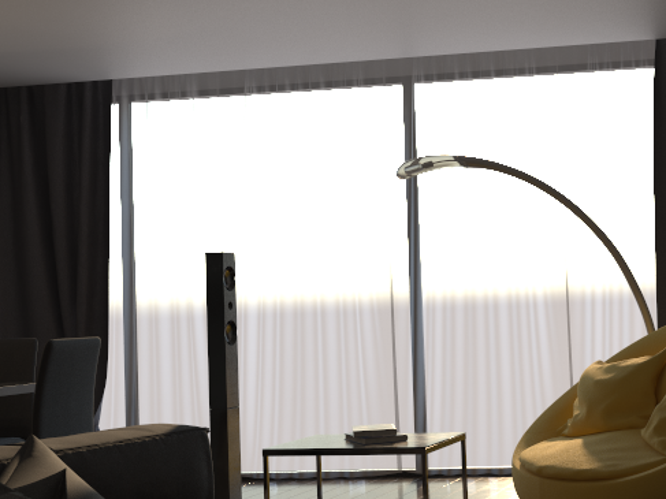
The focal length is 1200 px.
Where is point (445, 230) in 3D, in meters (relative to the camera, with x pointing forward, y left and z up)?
(7.47, -0.69, 0.12)

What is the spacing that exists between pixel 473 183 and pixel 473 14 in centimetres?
158

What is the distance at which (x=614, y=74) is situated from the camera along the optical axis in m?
7.17

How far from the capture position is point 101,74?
24.6 ft

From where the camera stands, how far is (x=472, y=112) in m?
7.42

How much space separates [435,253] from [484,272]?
0.33 metres

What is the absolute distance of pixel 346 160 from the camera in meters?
7.67

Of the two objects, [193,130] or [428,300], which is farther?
[193,130]

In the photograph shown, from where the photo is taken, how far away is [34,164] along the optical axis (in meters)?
8.08

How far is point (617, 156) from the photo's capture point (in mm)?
7150

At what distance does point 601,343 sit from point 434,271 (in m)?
1.12

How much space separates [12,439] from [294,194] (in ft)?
7.86

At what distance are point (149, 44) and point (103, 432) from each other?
10.4 feet

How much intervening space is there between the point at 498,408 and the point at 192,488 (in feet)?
11.4

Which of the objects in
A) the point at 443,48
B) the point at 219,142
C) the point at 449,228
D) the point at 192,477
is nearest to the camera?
the point at 192,477

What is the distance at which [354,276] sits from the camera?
7.61m

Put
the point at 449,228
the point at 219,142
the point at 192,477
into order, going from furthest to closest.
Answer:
the point at 219,142
the point at 449,228
the point at 192,477

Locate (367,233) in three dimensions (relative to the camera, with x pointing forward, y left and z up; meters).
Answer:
(7.61, -0.22, 0.10)

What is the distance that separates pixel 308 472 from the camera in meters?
7.64

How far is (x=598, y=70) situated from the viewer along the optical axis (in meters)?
7.19

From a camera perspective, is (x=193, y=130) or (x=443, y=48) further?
(x=193, y=130)

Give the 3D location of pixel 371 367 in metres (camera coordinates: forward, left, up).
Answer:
(7.53, -0.24, -0.73)

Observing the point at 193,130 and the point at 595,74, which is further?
the point at 193,130
